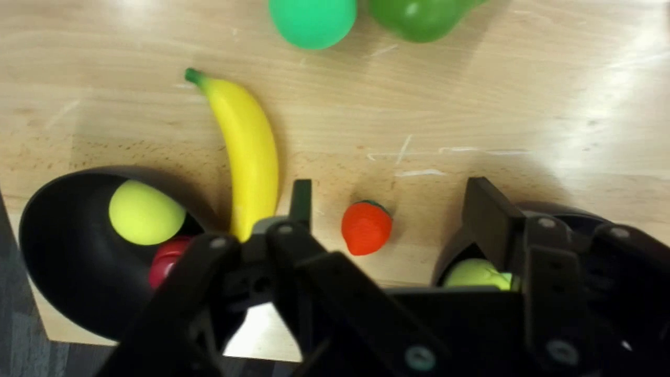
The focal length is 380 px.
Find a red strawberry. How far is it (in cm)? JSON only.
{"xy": [366, 229], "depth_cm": 32.2}
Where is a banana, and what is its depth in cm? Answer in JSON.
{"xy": [251, 152], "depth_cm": 30.7}
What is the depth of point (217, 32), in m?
0.32
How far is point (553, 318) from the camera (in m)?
0.07
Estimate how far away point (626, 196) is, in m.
0.33
